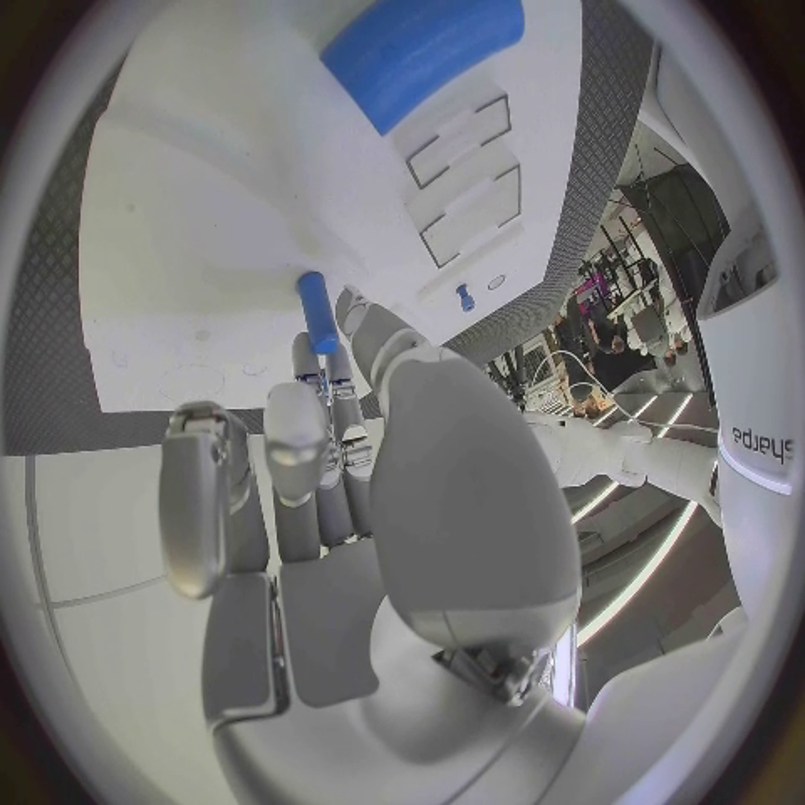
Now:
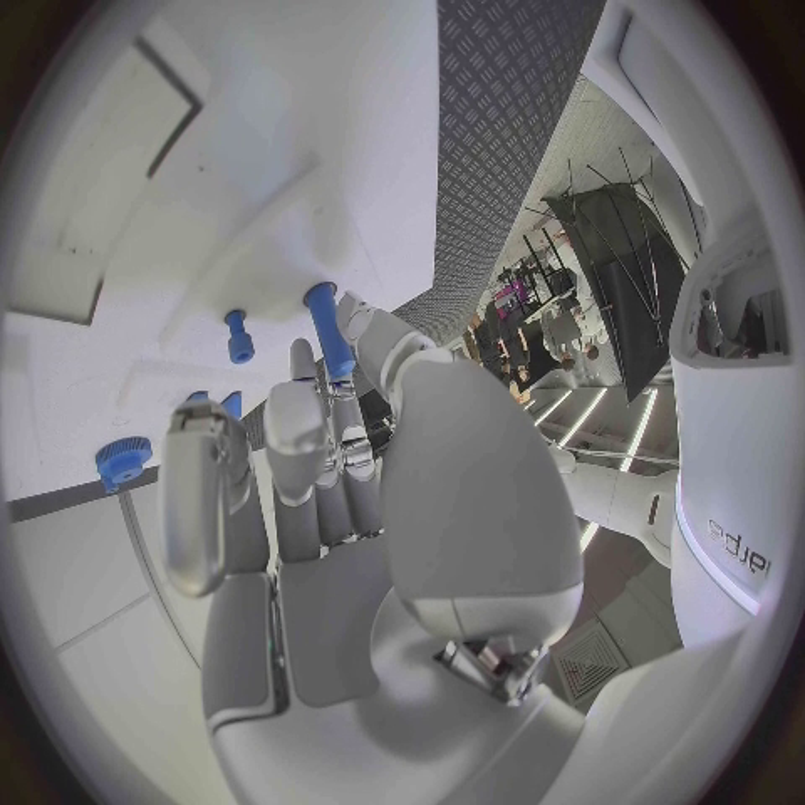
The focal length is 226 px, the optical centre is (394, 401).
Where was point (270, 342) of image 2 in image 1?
[458, 308]
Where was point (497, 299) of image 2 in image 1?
[578, 294]
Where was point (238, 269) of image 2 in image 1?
[475, 262]
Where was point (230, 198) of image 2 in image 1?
[489, 232]
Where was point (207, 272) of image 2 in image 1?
[464, 260]
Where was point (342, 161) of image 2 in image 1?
[525, 221]
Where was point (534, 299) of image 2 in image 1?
[616, 293]
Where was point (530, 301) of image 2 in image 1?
[612, 295]
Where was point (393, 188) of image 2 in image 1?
[538, 230]
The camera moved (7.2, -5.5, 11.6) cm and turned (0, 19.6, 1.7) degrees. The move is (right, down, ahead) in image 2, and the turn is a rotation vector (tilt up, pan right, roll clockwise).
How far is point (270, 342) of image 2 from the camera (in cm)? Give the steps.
In image 1: (458, 308)
Lens distortion: too large to triangulate
Depth by eye ≈ 14.4 cm
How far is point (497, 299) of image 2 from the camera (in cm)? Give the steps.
In image 1: (578, 294)
Lens distortion: too large to triangulate
Depth by eye ≈ 231.0 cm
